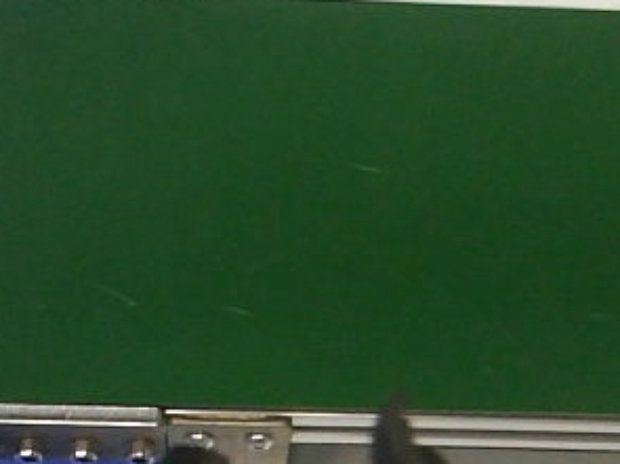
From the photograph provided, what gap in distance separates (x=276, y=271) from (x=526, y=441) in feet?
0.277

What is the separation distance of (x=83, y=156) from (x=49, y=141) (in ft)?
0.038

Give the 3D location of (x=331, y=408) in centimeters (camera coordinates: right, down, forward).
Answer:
(0.6, 4.7, 27.2)

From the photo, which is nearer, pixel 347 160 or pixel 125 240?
pixel 125 240

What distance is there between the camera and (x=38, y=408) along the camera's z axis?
0.873ft

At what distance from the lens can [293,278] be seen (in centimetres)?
29.3

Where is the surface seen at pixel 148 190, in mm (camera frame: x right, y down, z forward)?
(-48, -12, 307)

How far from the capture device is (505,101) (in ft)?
1.095

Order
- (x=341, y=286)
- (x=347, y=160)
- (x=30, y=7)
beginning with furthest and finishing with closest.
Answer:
1. (x=30, y=7)
2. (x=347, y=160)
3. (x=341, y=286)

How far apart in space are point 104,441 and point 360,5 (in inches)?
6.70

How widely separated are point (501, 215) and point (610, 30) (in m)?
0.088

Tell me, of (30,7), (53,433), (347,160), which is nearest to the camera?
(53,433)

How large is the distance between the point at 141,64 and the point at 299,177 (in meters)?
0.066

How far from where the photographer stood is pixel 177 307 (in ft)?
0.939

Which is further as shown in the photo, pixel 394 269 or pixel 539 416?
pixel 394 269

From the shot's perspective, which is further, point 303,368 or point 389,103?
point 389,103

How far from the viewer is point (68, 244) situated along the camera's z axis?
295 mm

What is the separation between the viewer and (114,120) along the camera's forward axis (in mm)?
320

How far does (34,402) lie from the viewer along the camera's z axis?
0.268m

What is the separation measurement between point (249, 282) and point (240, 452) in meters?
0.048

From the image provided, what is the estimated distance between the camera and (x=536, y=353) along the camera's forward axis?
285 millimetres

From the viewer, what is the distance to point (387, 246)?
301mm

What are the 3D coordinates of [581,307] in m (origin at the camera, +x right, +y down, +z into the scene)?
(0.077, 0.022, 0.294)
